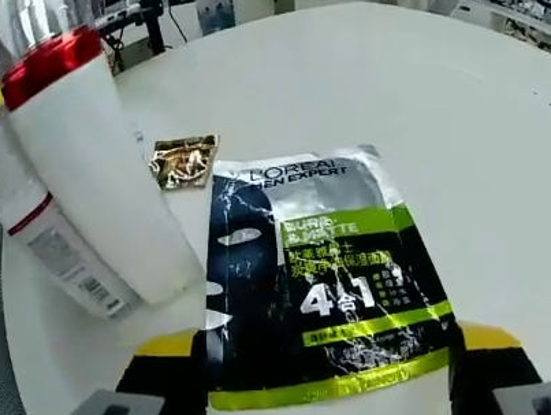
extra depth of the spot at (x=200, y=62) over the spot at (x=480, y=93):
6.6 in
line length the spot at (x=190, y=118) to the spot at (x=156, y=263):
7.9 in
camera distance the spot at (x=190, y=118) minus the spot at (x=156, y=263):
6.3 in
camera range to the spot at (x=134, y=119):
12.3 in
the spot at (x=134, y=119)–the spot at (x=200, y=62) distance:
7.1 in
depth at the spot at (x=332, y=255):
5.7 in
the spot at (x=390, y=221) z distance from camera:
6.0 in
